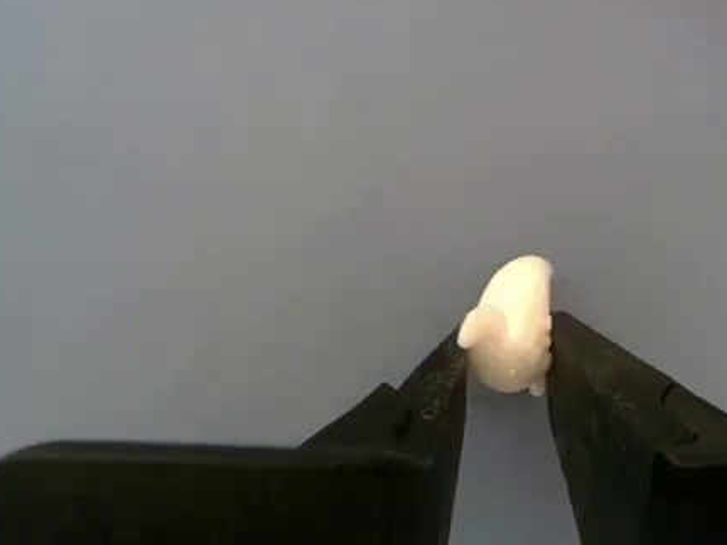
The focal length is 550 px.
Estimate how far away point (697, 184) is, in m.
0.126
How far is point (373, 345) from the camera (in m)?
0.116
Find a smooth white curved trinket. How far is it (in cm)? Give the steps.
Position in the image: (506, 326)
Edge pixels: (503, 391), (505, 265)
Span in pixels = sqrt((505 - 503)^2 + (391 - 265)^2) = 126 px
Real span ≈ 2.5 cm
Distance from the camera = focal length * real span / span in pixels = 550 * 2.5 / 126 = 10.9 cm
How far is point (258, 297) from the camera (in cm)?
11.9
